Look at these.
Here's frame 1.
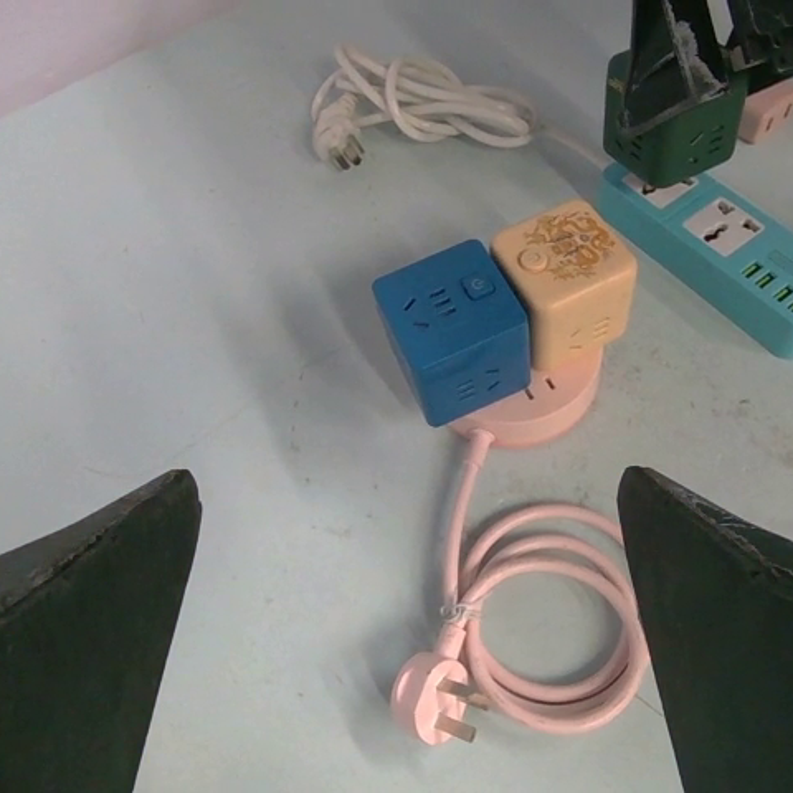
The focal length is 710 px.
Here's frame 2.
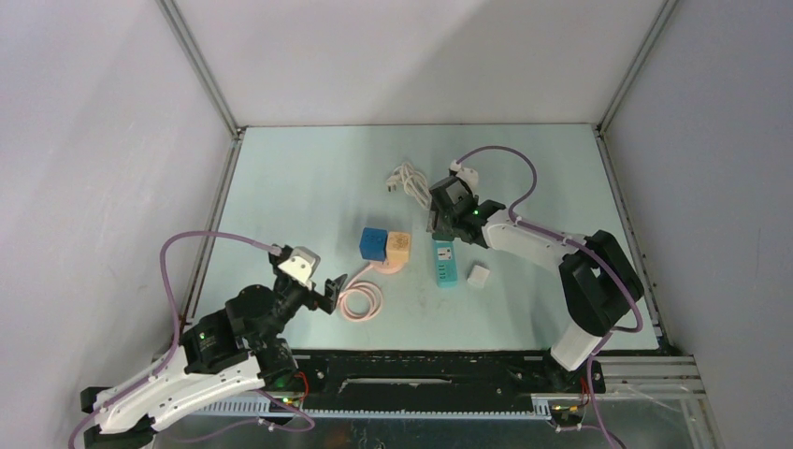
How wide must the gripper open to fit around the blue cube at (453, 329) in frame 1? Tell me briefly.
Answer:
Close to 6 centimetres.
